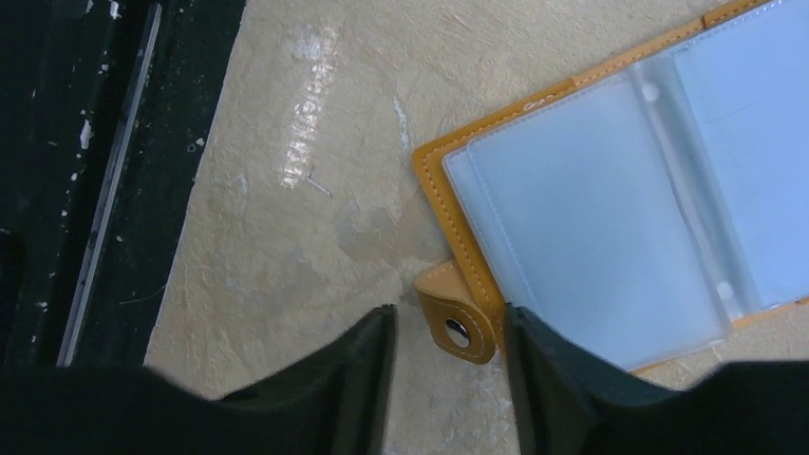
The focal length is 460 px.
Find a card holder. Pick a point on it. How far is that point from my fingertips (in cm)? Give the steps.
Where the fingertips would meet: pixel (448, 319), depth ~ 14.6 cm
Card holder: pixel (679, 201), depth ~ 14.8 cm
Ahead = object depth - fingertip depth = 14.8 - 14.6 = 0.2 cm
Right of the fingertips ~ 7.5 cm
Down from the fingertips ~ -3.8 cm
Total distance = sqrt(ahead**2 + right**2 + down**2) = sqrt(0.2**2 + 7.5**2 + (-3.8)**2) = 8.4 cm
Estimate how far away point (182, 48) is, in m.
0.154
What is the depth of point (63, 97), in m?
0.153
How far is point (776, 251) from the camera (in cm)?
15.0
